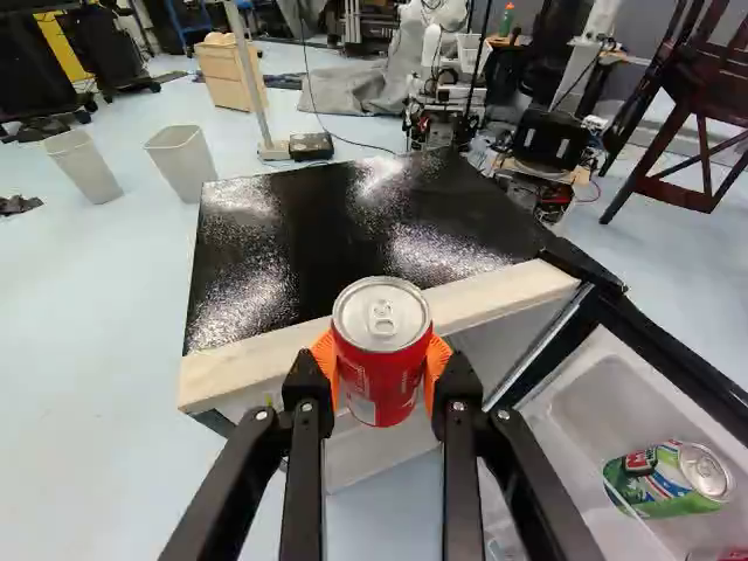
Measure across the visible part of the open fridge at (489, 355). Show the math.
Actual size ≈ 50.6 cm
Endpoints: (184, 355), (697, 355)
Size in pixels = 697 - 184 = 513 px
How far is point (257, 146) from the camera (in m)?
2.449
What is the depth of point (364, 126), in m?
2.726
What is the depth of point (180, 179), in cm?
170.8
